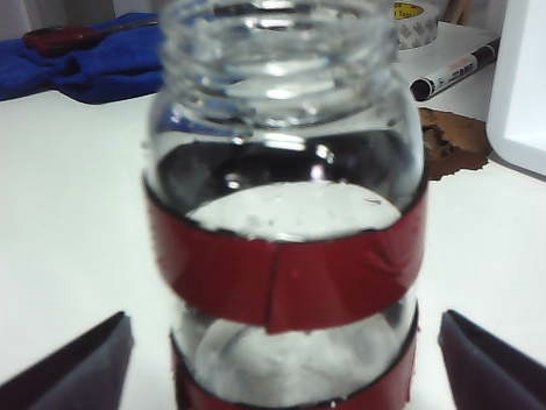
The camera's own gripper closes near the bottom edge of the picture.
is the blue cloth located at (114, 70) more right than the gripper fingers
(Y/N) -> N
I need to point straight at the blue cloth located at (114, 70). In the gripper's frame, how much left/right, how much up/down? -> It's 4.9in left and 2.3in down.
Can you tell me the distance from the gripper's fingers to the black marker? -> It's 13.5in.
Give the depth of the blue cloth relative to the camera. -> 16.4in or so.
